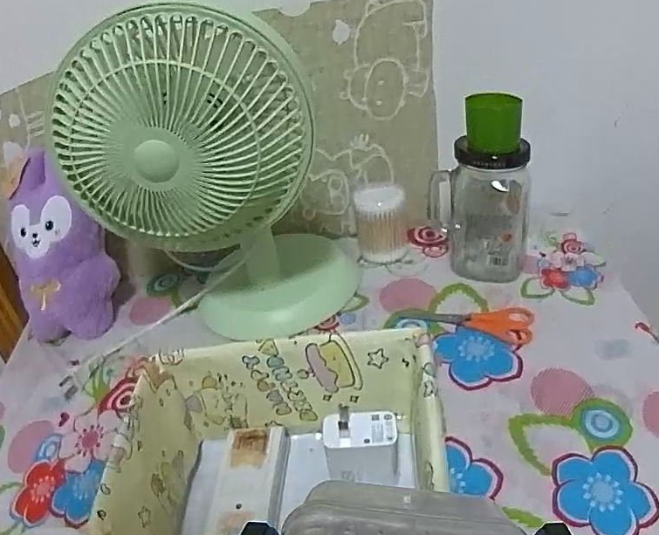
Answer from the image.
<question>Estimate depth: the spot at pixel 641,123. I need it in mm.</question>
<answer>596</answer>
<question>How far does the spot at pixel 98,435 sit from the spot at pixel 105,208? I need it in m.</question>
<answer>0.204</answer>
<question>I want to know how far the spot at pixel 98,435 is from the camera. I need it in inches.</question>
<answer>17.7</answer>
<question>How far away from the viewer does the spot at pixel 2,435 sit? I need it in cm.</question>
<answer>47.2</answer>
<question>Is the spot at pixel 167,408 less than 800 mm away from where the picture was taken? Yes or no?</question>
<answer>yes</answer>
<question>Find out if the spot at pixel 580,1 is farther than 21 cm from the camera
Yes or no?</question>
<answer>yes</answer>
